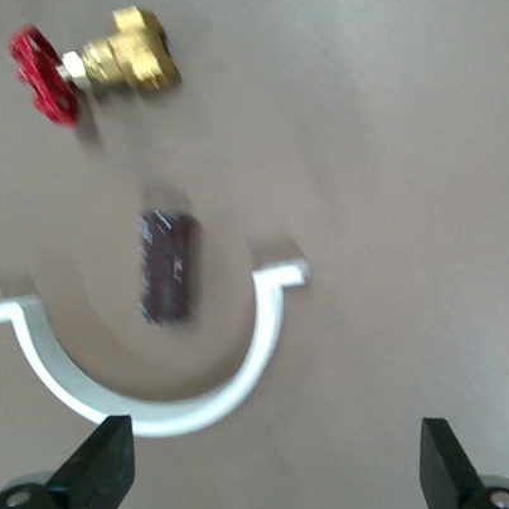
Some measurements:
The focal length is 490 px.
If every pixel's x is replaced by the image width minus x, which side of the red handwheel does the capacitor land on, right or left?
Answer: Left
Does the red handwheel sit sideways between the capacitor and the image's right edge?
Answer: No
